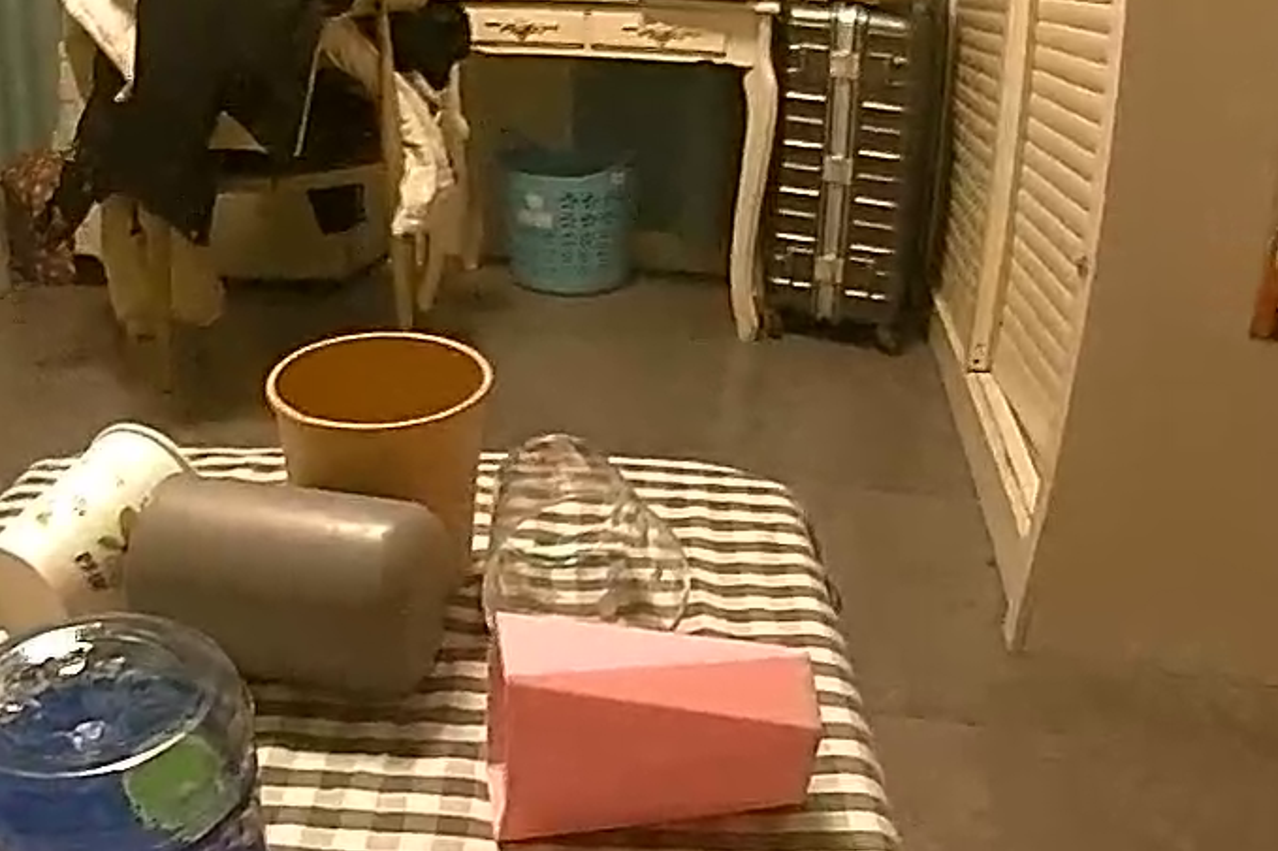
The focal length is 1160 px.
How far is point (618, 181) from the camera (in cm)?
251.3
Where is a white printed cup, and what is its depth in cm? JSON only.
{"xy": [55, 565], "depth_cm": 40.4}
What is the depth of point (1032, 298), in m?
1.66
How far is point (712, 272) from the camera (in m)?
2.64
